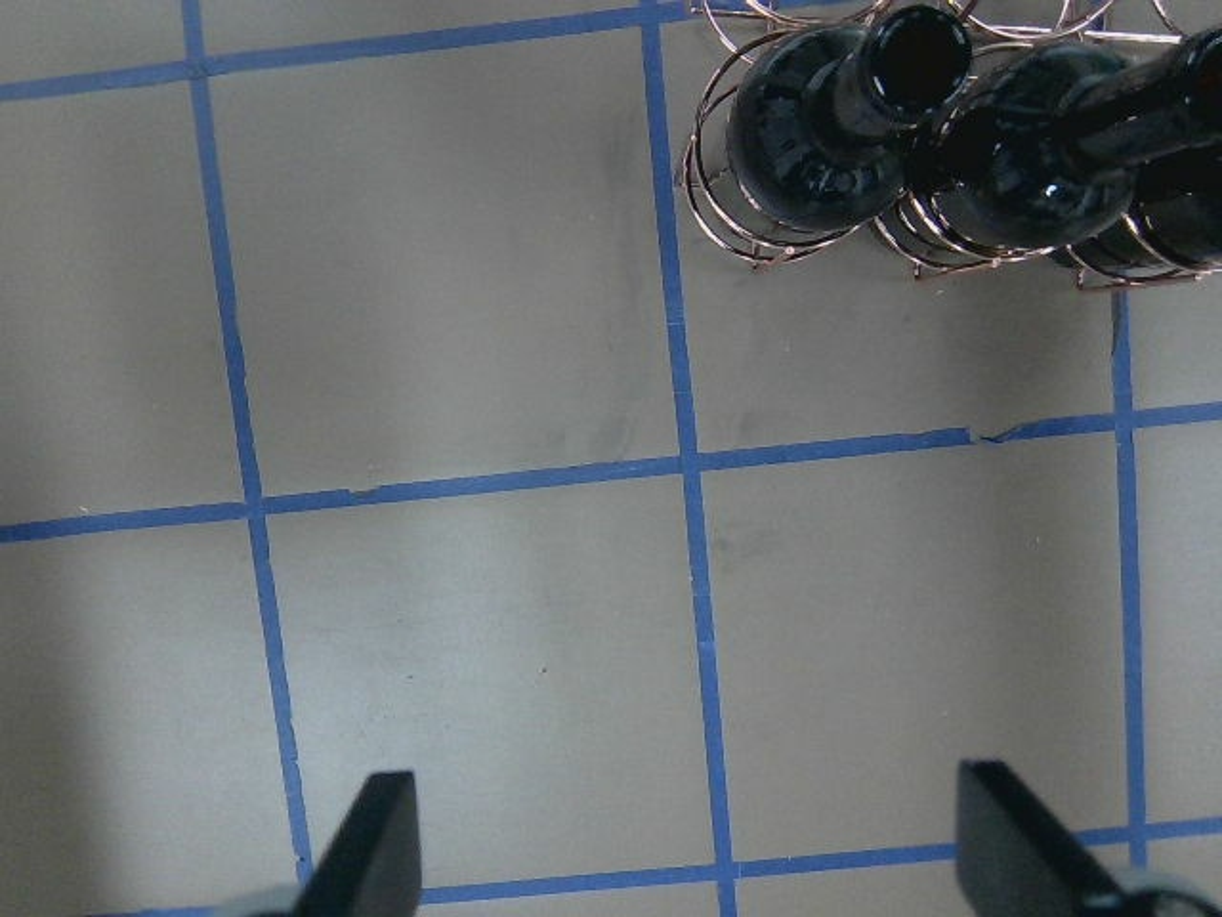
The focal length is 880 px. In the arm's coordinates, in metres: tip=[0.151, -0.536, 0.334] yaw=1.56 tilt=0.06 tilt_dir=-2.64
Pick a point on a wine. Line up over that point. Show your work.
Wine: pixel (829, 106)
Going straight down, the gripper lands at: (655, 537)
Gap right in the image ≈ 0.054 m
Gap up in the image ≈ 0.164 m
Image right, in the arm's axes = (cos(yaw), sin(yaw)) = (cos(1.56), sin(1.56)) = (0.011, 1.000)
Image up, in the arm's axes = (-sin(yaw), cos(yaw)) = (-1.000, 0.011)
Move = gap right * image right + gap up * image up = 0.054 * (0.011, 1.000) + 0.164 * (-1.000, 0.011) = (-0.163, 0.056) m
New position = tip + move = (0.151, -0.536) + (-0.163, 0.056) = (-0.012, -0.480) m
Length of the move = sqrt((-0.163)^2 + 0.056^2) = 0.172 m
Lined up to begin with (within 0.02 m)? 0.172 >= 0.02, so no
